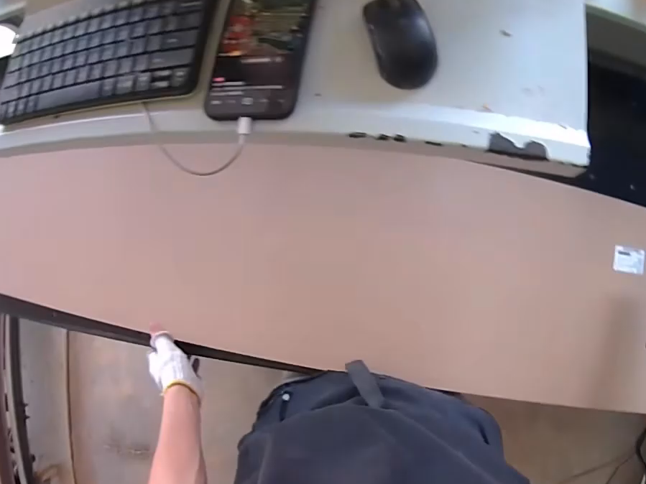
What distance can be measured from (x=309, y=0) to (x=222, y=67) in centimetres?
9.6

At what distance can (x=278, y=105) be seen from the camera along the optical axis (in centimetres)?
34.7

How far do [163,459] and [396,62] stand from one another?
20.02 inches

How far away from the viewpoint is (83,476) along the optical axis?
1645mm

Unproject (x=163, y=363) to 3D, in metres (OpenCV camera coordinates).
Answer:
(-0.251, 0.177, 0.635)

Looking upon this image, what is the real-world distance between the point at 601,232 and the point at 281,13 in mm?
570

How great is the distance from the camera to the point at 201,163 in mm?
349

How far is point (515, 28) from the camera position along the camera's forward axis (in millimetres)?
336

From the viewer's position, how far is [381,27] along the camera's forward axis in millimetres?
333

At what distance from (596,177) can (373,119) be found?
0.48m

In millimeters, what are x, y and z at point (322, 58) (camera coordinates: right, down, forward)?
(-6, -163, 370)

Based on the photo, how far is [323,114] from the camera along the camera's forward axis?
35.4cm

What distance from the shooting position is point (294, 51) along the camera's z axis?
1.154ft

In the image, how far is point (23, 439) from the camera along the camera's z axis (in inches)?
54.58

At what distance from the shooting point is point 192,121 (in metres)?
0.36

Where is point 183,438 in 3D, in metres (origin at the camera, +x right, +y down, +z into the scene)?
(-0.194, 0.248, 0.524)
